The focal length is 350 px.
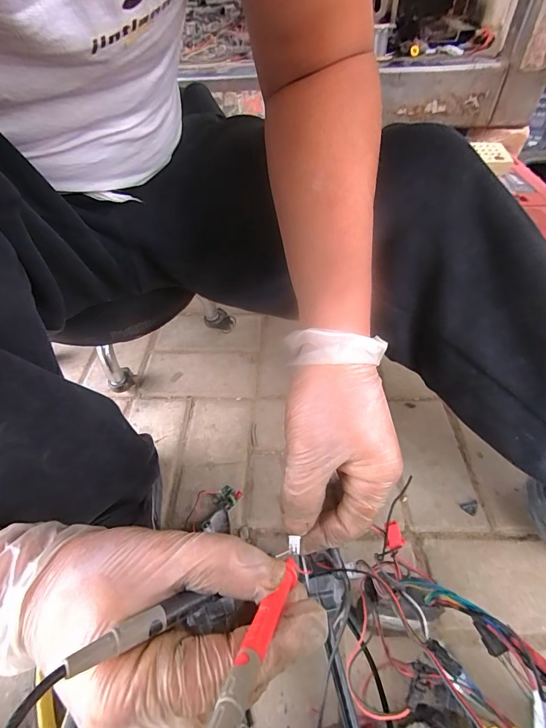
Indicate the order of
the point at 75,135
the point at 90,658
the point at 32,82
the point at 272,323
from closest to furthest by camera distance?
the point at 90,658, the point at 32,82, the point at 75,135, the point at 272,323

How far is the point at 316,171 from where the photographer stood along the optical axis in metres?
0.236

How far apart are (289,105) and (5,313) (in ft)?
0.762

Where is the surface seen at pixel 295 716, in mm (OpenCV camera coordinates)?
(21, 329, 330)

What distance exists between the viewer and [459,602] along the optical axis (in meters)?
0.289

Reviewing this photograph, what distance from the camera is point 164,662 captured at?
0.126m

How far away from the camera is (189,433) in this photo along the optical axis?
0.530m

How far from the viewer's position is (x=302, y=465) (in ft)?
0.626

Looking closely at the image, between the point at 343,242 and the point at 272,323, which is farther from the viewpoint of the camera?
the point at 272,323

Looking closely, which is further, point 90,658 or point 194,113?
point 194,113

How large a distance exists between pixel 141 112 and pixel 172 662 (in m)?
0.352

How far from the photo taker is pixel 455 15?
720 mm

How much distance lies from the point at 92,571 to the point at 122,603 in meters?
0.022

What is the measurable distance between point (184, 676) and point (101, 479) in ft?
0.515

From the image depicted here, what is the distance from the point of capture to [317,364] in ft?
0.652

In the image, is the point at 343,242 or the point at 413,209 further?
the point at 413,209

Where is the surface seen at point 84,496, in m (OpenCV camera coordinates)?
(-0.135, 0.095, 0.253)

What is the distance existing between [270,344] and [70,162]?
41.4cm

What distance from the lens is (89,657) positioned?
119 millimetres

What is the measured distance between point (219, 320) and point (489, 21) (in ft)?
2.708

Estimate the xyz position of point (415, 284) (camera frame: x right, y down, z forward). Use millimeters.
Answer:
(132, -74, 327)

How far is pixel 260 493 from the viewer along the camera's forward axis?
18.25 inches

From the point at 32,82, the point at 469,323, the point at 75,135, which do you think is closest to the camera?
the point at 32,82
